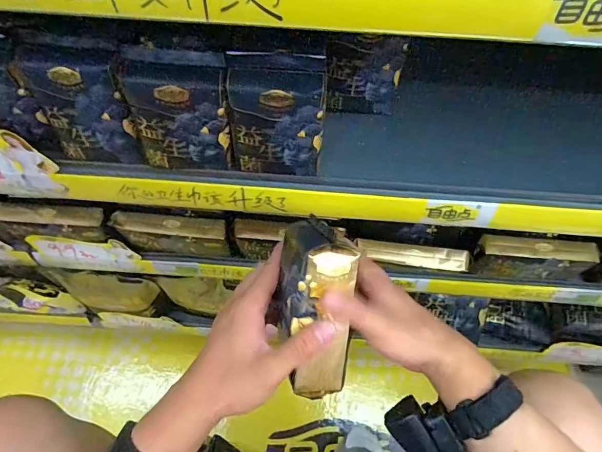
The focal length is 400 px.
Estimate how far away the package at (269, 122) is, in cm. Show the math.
Edges: (275, 52), (275, 174)
True size ≈ 11.8 cm
Apparent size = 174 - 52 = 122 px
Distance = focal length × true size / apparent size = 400 × 11.8 / 122 = 38.7 cm
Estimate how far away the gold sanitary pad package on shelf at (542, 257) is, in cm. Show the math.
Edges: (473, 255), (597, 264)
True size ≈ 18.9 cm
Apparent size = √((597 - 473)² + (264 - 255)²) = 124 px
Distance = focal length × true size / apparent size = 400 × 18.9 / 124 = 61.0 cm
